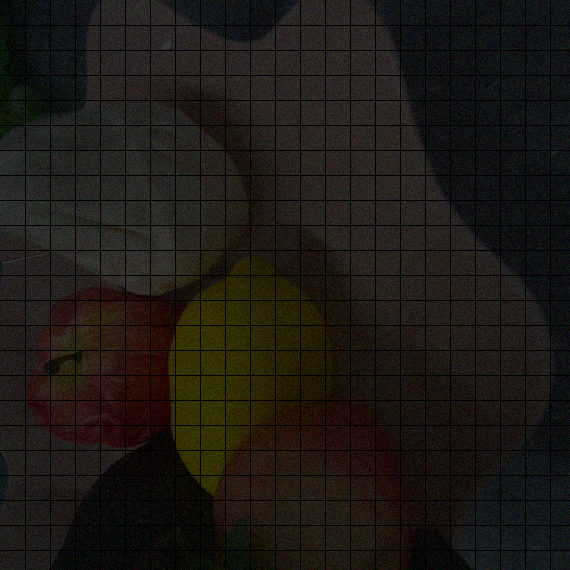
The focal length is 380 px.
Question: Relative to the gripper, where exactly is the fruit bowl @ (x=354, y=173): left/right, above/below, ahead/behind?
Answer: right: 2.2cm, then up: 7.5cm, then forward: 7.8cm

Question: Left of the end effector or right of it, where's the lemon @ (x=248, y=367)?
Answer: left

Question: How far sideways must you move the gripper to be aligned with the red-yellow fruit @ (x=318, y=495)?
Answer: right: 0.5cm

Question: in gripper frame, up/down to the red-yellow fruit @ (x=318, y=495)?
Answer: up: 2.6cm

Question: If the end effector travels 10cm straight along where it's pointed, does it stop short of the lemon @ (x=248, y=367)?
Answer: nope

